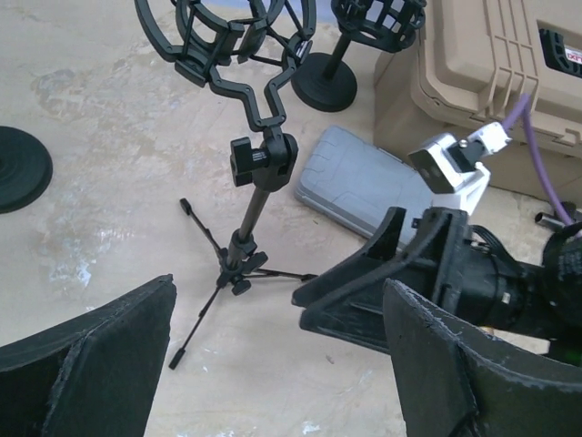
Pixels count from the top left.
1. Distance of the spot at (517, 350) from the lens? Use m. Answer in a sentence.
The range from the camera to the spot at (517, 350) is 0.081 m.
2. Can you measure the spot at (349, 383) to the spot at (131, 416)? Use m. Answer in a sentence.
The spot at (349, 383) and the spot at (131, 416) are 0.404 m apart.
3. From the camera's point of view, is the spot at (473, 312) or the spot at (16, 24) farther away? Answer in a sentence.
Between the spot at (473, 312) and the spot at (16, 24), the one that lies farther from the camera is the spot at (16, 24).
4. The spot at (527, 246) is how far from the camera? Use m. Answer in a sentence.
In camera coordinates, the spot at (527, 246) has a depth of 0.613 m.
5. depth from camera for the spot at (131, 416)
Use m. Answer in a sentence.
From where the picture was taken, the spot at (131, 416) is about 0.107 m away.
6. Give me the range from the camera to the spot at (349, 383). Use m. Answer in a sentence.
Along the camera's viewing axis, the spot at (349, 383) is 0.467 m out.
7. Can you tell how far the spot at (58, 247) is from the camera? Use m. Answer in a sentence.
In this image, the depth of the spot at (58, 247) is roughly 0.446 m.
